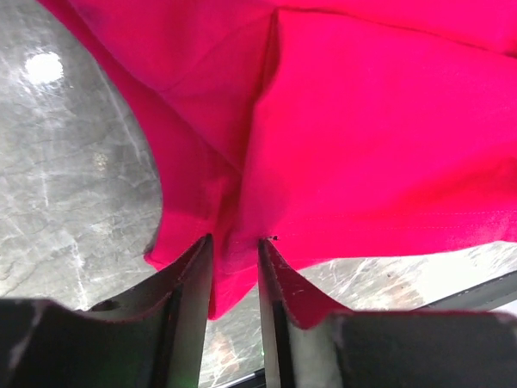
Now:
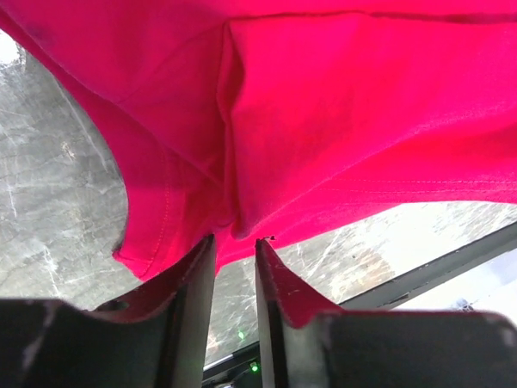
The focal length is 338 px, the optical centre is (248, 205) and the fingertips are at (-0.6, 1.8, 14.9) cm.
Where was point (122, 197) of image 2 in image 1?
[154, 192]
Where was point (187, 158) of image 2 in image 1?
[224, 156]
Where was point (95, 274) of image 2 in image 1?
[120, 274]
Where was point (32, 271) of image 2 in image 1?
[58, 265]
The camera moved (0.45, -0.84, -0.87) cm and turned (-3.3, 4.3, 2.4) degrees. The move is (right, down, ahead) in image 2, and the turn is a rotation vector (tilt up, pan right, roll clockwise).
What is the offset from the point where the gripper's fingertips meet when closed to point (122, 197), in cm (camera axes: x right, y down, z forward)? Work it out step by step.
Same point in image 1: (154, 192)
Lens distortion: small
Without the rotation = (154, 192) rotated by (3.3, -4.3, -2.4) degrees = (125, 176)
Shift in y = 176 - 197 = -21 px
Pixels from centre = 176 - 205 = -29 px
Depth = (focal length * move down - pixels from centre * move ahead) / shift = (338 * (-0.84) - (-29) * (-0.87)) / (-21) = (-283.92 - 25.23) / (-21) = -309.15 / (-21) = 14.7 cm
Right of the camera = (x - centre x) * depth / focal length = (122 - 248) * 14.7 / 338 = -5.5 cm
Down from the camera = (y - centre y) * depth / focal length = (197 - 205) * 14.7 / 338 = -0.3 cm
Offset = (right, down, depth) - fingertips = (-5.5, -0.3, 14.7) - (-0.6, 1.8, 14.9) = (-4.9, -2.1, -0.2) cm
Between the fingers? maybe
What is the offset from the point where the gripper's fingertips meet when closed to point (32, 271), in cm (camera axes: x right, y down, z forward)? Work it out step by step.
Same point in image 1: (58, 265)
Lens distortion: small
Without the rotation = (58, 265) rotated by (3.3, -4.3, -2.4) degrees = (28, 256)
Shift in y = 256 - 271 = -15 px
Pixels from centre = 256 - 205 = 51 px
Depth = (focal length * move down - pixels from centre * move ahead) / shift = (338 * (-0.84) - 51 * (-0.87)) / (-15) = (-283.92 - (-44.37)) / (-15) = -239.55 / (-15) = 16.0 cm
Right of the camera ≈ -10.4 cm
Down from the camera ≈ 3.2 cm
Offset = (right, down, depth) - fingertips = (-10.4, 3.2, 16.0) - (-0.6, 1.8, 14.9) = (-9.8, 1.4, 1.1) cm
Between the fingers? no
